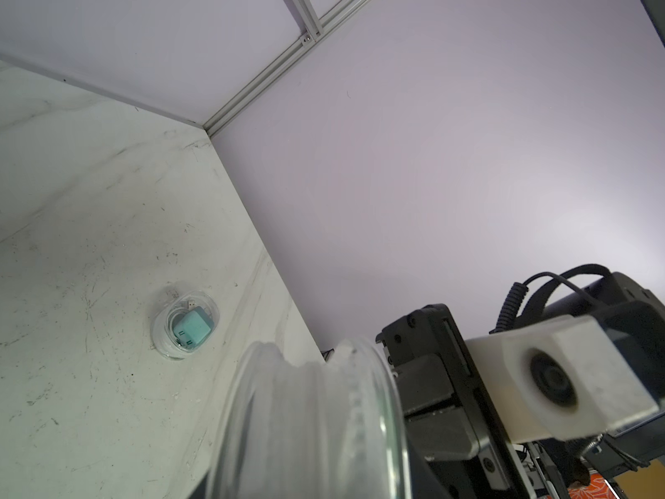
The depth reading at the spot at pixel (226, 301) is 55 cm.
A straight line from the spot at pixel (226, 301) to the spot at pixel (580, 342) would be 54 cm long.
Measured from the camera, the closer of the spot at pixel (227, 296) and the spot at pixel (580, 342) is the spot at pixel (580, 342).
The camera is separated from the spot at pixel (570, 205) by 66 cm.
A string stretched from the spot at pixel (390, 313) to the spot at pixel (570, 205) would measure 49 cm.
